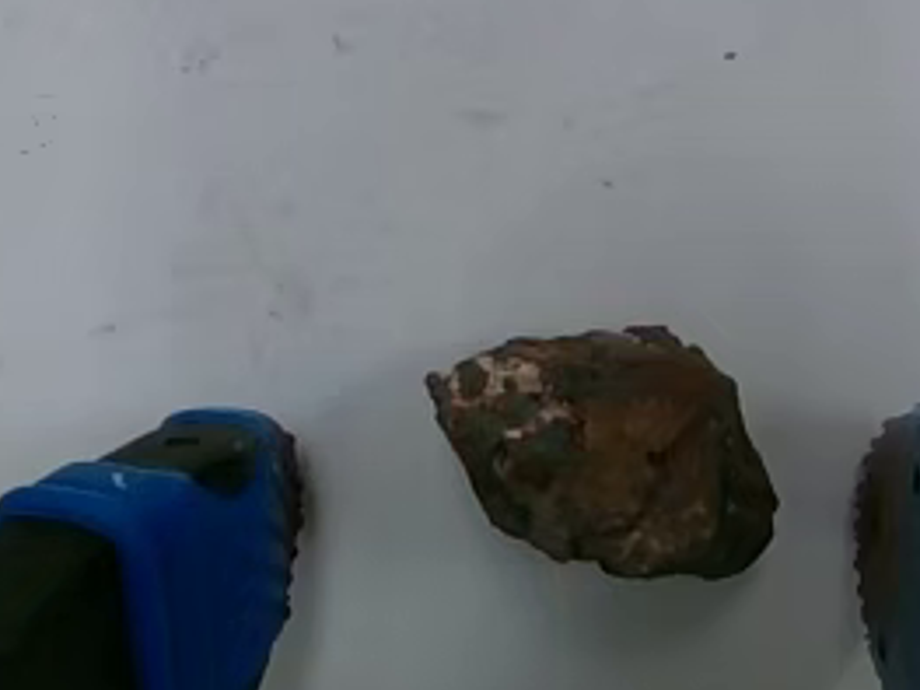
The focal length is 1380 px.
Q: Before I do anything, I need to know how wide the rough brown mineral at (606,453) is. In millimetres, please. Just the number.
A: 21
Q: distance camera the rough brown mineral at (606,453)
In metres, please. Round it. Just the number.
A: 0.10
